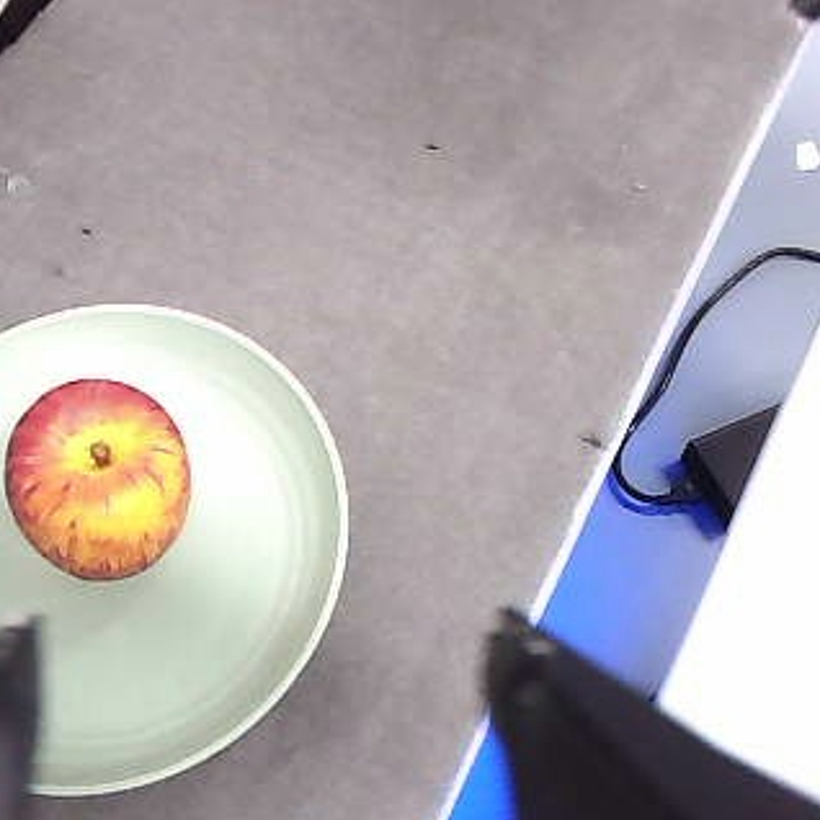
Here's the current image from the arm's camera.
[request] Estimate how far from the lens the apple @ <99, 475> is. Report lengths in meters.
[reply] approx. 0.408 m
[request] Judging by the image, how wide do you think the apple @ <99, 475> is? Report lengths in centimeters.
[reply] approx. 6.5 cm
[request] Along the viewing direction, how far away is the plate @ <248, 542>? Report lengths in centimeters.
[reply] approx. 47.2 cm
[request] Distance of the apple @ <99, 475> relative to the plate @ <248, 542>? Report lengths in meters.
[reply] approx. 0.087 m
